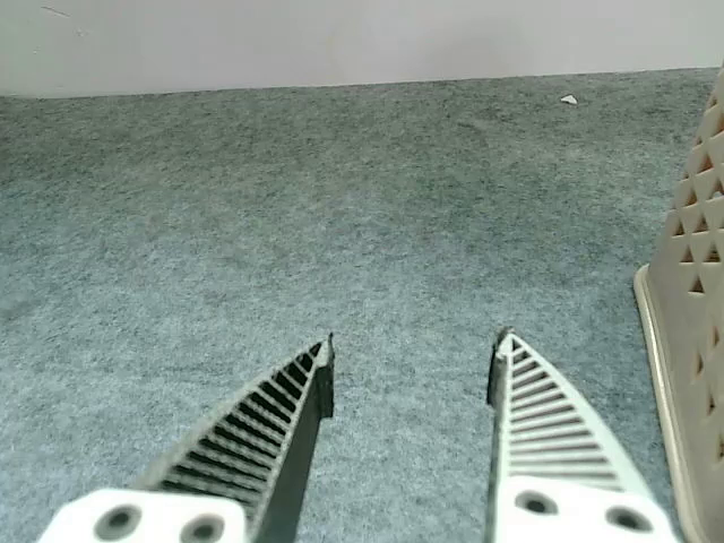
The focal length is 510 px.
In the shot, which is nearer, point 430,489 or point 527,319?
point 430,489

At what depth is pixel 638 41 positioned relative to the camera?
384 millimetres

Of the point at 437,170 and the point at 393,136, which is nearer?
the point at 437,170

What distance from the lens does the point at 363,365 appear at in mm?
234

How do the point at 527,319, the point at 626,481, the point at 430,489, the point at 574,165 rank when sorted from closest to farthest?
the point at 626,481 < the point at 430,489 < the point at 527,319 < the point at 574,165

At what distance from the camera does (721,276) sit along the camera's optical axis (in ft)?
0.545

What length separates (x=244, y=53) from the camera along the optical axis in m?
0.436

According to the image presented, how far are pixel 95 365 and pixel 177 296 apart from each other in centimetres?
5.2

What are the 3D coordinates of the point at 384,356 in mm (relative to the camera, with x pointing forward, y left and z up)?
(236, -11, -40)

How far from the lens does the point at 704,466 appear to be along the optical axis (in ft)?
0.546

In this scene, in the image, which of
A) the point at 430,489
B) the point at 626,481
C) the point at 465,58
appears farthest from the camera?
the point at 465,58

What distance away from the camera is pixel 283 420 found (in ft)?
0.344

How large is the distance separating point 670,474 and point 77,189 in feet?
1.267

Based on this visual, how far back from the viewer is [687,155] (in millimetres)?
315

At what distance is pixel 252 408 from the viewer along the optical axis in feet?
0.334

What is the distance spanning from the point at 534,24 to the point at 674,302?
10.62 inches

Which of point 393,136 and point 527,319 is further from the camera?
point 393,136

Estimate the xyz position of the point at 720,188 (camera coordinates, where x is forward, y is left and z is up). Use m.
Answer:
(0.174, -0.122, 0.028)

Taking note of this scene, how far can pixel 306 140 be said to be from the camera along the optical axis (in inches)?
14.83

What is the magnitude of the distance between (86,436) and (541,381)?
0.204 meters

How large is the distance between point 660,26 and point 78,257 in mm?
432

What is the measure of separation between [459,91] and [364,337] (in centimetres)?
24.5

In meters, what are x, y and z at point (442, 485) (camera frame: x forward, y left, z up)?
(0.193, -0.031, -0.081)
